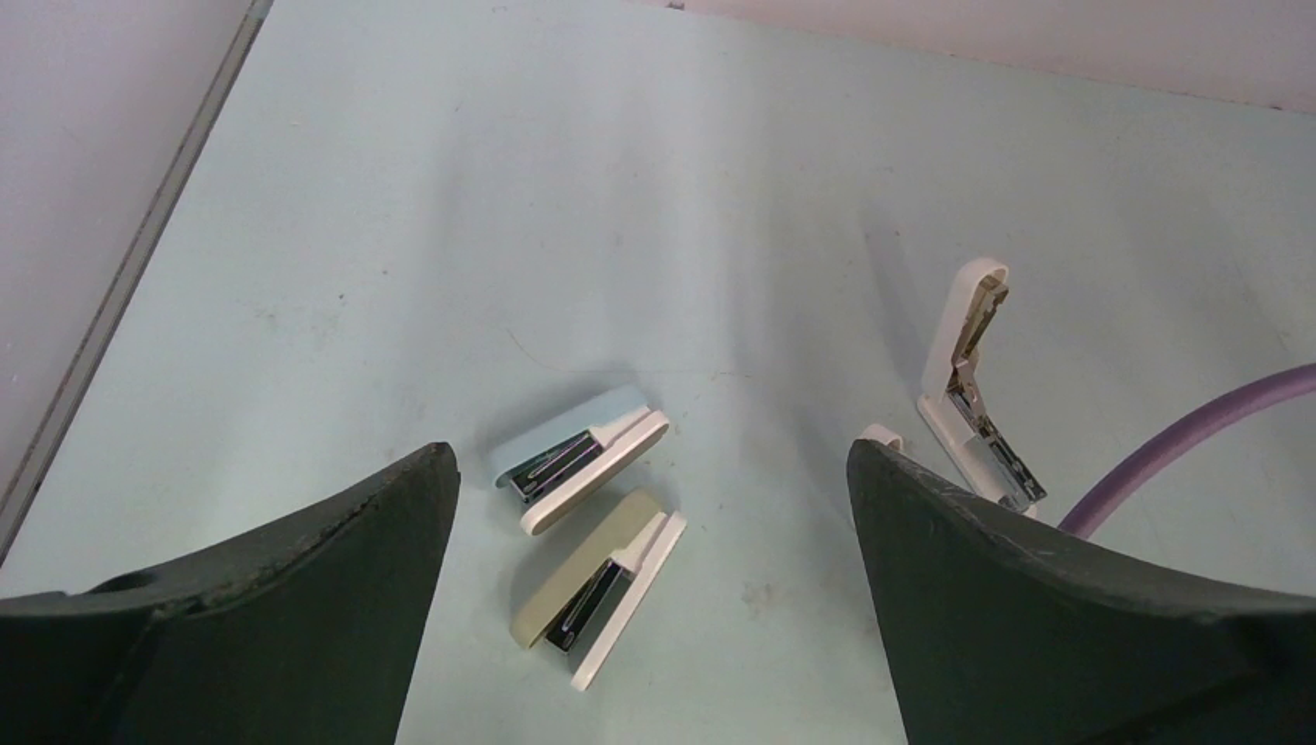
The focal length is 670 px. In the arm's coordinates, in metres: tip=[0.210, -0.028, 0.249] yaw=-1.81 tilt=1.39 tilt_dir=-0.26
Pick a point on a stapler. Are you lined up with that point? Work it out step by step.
Stapler: pixel (969, 390)
Spot straight below the gripper: (593, 614)
Error right in the picture ≈ 0.232 m
Error up in the picture ≈ 0.139 m
Picture right, in the arm's axes = (cos(yaw), sin(yaw)) = (cos(-1.81), sin(-1.81)) = (-0.237, -0.972)
Picture up, in the arm's axes = (-sin(yaw), cos(yaw)) = (0.972, -0.237)
Move = error right × picture right + error up × picture up = 0.232 × (-0.237, -0.972) + 0.139 × (0.972, -0.237) = (0.080, -0.258) m
Target = tip + move = (0.210, -0.028) + (0.080, -0.258) = (0.290, -0.286) m
Distance to move = √(0.080² + (-0.258)²) = 0.270 m
Lined up (within 0.02 m)? 0.270 ≥ 0.02, so no
